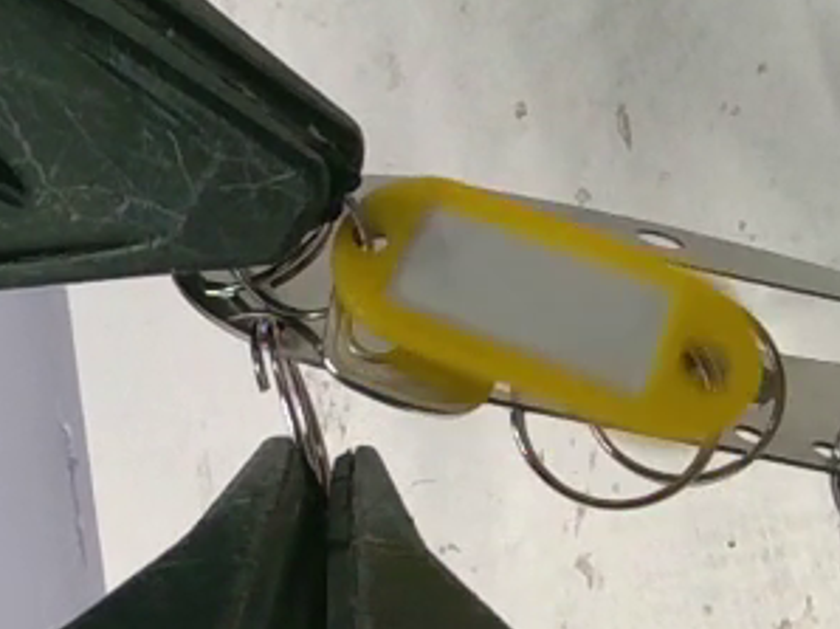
the yellow tag at x=494, y=291 size along longest axis: 4.6 cm
true width of the yellow tag at x=494, y=291: 1.8 cm
